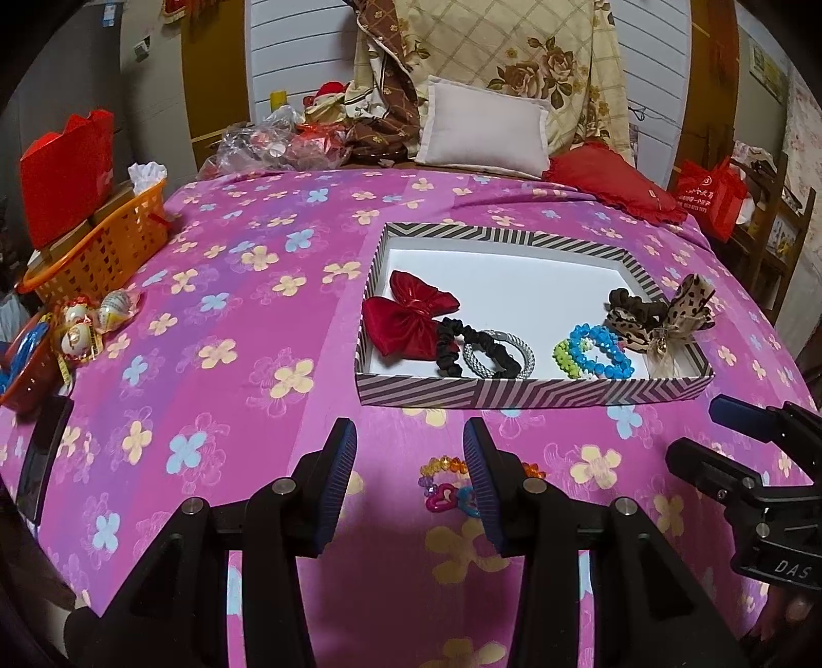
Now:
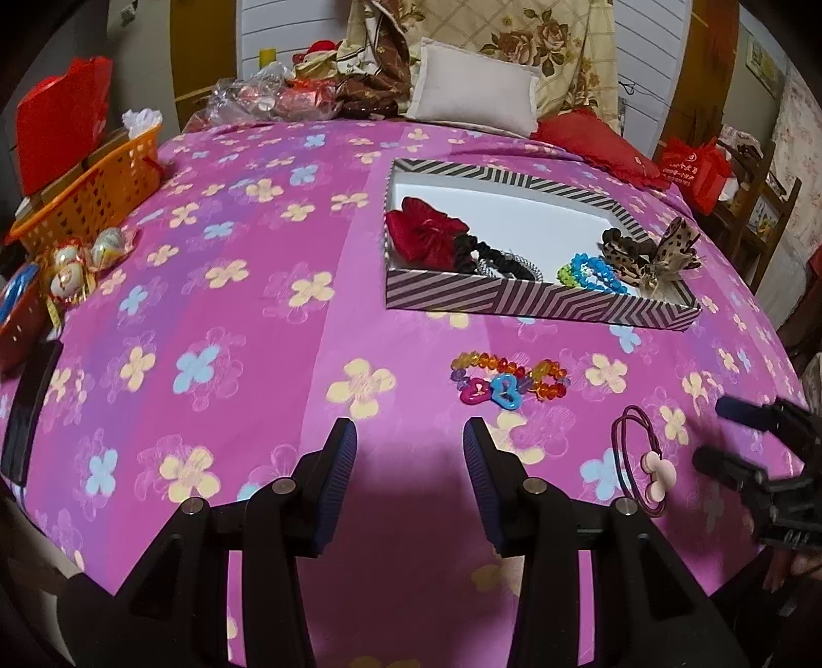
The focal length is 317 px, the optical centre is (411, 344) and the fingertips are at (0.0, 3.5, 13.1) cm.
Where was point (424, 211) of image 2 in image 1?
[411, 287]
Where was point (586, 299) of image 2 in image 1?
[578, 389]
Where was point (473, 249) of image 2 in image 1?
[458, 334]
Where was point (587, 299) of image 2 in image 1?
[579, 389]
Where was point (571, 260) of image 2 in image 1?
[569, 335]
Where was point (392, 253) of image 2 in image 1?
[365, 351]
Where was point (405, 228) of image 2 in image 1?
[384, 316]
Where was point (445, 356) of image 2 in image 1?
[415, 459]
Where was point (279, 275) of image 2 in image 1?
[264, 360]
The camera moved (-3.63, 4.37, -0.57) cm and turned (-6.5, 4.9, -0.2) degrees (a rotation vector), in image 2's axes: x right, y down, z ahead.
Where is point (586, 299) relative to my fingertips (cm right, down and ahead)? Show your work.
In image 1: (578, 389)
Lens distortion: too large to triangulate
Depth by eye ≈ 21.6 cm
Right of the camera ≈ 13.6 cm
Down from the camera ≈ -3.5 cm
Offset = (right, down, depth) - fingertips = (13.6, -3.5, 21.6) - (0.0, 3.5, 13.1) = (13.6, -7.0, 8.5) cm
Between the fingers? no
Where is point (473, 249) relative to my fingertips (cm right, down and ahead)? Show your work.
In image 1: (458, 334)
Lens distortion: too large to triangulate
Depth by eye ≈ 25.3 cm
Right of the camera ≈ 5.2 cm
Down from the camera ≈ -8.0 cm
Offset = (right, down, depth) - fingertips = (5.2, -8.0, 25.3) - (0.0, 3.5, 13.1) = (5.2, -11.5, 12.2) cm
Between the fingers? no
